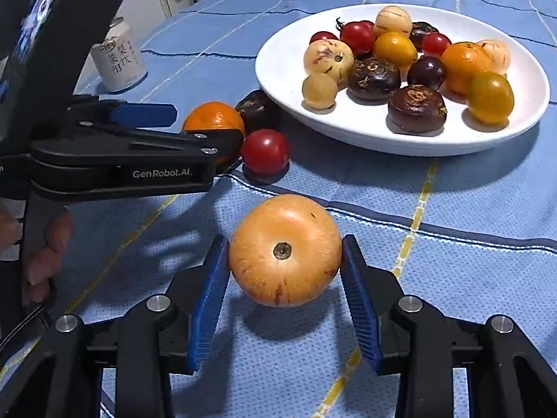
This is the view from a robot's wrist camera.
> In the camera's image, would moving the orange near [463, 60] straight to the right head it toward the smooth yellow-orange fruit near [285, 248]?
no
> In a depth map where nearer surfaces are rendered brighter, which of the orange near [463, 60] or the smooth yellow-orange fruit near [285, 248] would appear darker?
the orange
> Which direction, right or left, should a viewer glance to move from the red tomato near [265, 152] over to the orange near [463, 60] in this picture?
right
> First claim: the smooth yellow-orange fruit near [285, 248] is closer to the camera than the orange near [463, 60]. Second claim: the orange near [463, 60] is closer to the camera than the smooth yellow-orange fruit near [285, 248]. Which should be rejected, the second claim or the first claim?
the second claim
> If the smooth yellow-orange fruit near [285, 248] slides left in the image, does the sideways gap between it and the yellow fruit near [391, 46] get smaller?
no
